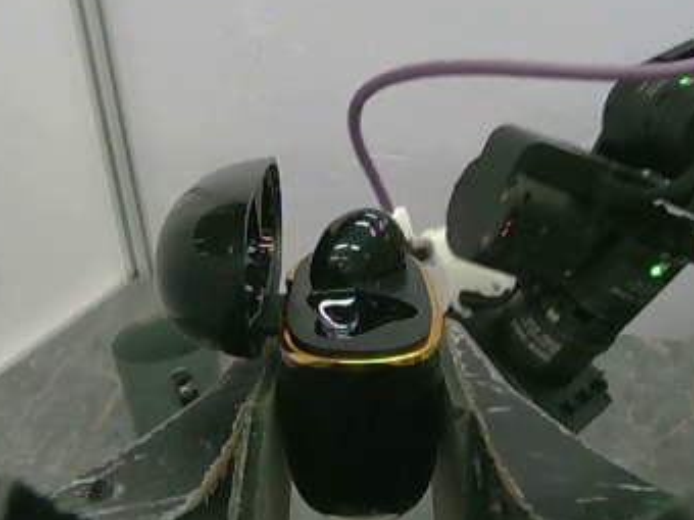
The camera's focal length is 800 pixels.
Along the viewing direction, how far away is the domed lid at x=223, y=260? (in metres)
0.102
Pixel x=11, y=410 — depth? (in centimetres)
78.6
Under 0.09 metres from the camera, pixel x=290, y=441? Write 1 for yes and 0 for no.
0
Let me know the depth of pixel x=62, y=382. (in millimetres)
829
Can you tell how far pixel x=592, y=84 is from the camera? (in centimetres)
77.3
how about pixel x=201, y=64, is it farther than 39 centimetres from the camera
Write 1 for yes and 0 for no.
1
